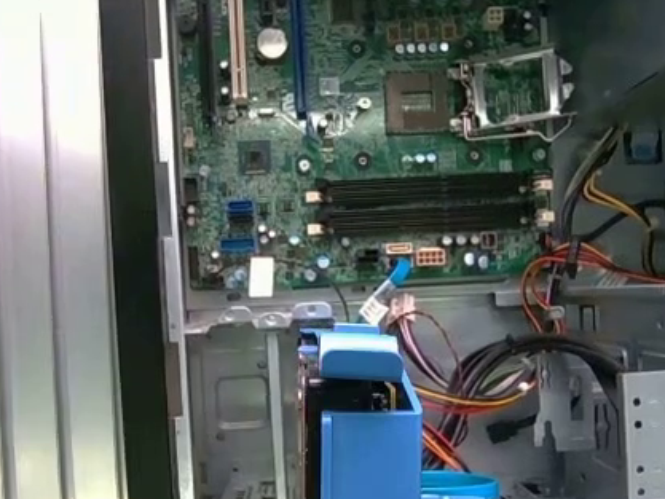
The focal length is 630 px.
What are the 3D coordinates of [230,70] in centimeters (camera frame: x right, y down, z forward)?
(-6.7, -11.6, 42.0)

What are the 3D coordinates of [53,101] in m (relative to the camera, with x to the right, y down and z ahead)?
(-0.193, -0.102, 0.436)

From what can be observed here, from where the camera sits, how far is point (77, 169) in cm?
43.3

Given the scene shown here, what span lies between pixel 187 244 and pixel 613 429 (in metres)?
0.286

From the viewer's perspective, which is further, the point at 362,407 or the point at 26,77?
the point at 26,77

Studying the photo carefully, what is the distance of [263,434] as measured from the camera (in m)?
0.421

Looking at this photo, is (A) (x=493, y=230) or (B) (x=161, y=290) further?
(A) (x=493, y=230)

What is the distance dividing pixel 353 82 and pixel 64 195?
21.1 cm

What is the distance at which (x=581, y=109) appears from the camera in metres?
0.402

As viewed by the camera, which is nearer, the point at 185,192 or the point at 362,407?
the point at 362,407

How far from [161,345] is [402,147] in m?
0.234

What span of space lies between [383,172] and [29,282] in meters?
0.254

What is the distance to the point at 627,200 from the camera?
44.5cm

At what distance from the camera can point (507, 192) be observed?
0.425m

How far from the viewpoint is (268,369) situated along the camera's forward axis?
1.392 ft

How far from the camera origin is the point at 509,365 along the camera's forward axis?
404mm

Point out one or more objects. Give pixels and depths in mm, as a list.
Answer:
- disk (370, 463): 116 mm

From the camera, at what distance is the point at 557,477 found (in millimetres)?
429
